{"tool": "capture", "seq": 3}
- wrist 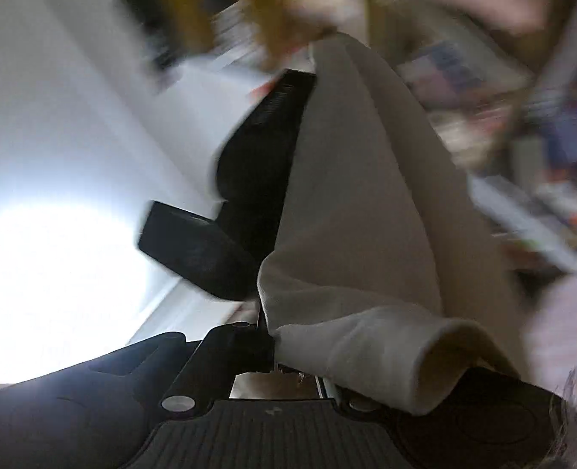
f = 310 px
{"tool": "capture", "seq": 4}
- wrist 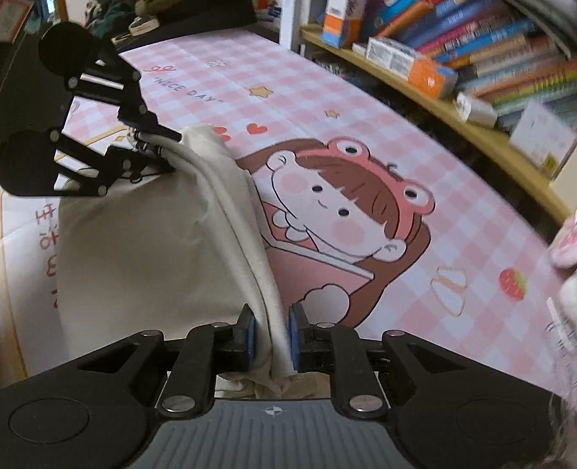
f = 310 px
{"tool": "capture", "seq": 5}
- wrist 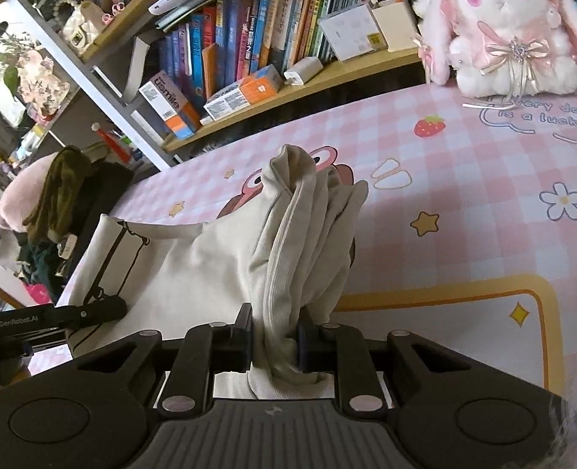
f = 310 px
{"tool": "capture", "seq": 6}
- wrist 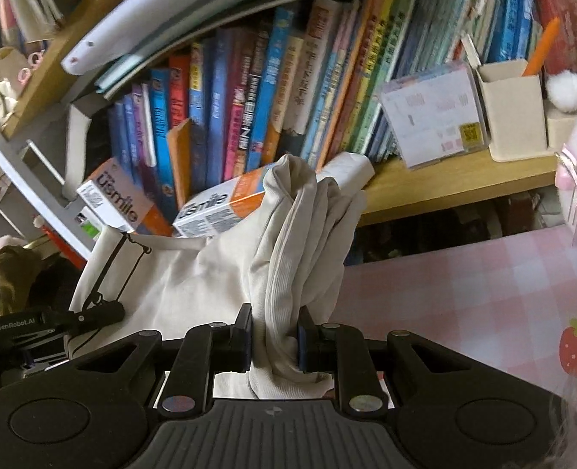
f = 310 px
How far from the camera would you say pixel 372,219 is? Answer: ~10.8 in
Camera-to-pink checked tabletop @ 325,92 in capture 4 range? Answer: ~17.4 in
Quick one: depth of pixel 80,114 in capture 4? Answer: ~14.7 in
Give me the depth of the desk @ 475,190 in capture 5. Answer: ~9.4 in
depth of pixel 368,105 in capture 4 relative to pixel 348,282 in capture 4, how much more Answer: ~7.3 in
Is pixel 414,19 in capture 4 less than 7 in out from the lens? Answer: no
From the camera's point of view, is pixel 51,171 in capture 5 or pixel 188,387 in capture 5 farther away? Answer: pixel 51,171 in capture 5
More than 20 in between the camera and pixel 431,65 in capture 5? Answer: no
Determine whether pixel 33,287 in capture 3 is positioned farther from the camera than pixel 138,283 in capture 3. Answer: no
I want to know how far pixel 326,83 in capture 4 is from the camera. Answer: ~18.3 in
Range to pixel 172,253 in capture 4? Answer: ~7.5 in
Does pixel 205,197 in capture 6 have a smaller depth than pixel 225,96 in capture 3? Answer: yes
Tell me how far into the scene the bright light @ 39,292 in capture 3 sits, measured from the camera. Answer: ~44.8 in
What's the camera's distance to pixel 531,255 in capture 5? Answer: ~7.1 in
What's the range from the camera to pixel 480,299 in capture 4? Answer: ~9.6 in
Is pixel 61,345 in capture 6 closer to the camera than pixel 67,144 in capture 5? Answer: yes
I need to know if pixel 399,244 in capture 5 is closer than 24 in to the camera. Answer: yes
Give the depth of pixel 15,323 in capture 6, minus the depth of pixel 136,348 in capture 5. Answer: 3.3 in
